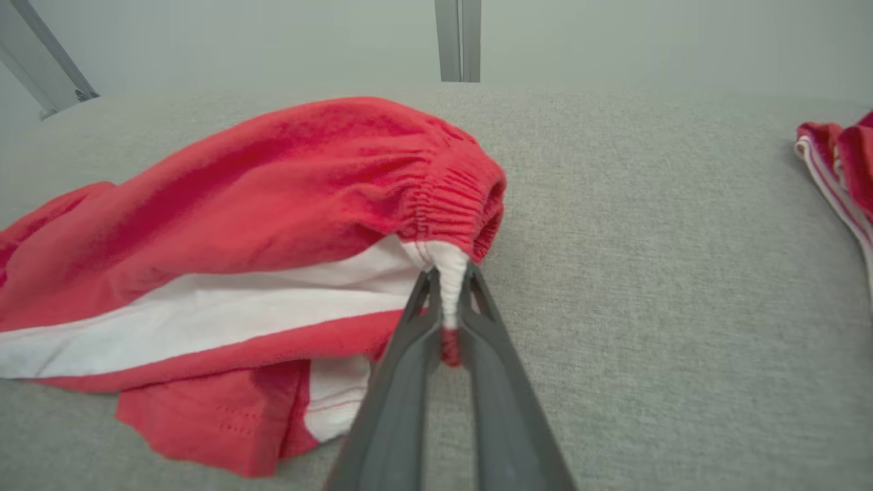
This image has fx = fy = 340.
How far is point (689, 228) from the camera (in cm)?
17.9
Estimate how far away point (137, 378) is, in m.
0.134
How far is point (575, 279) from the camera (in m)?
0.163
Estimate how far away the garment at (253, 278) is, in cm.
13.9
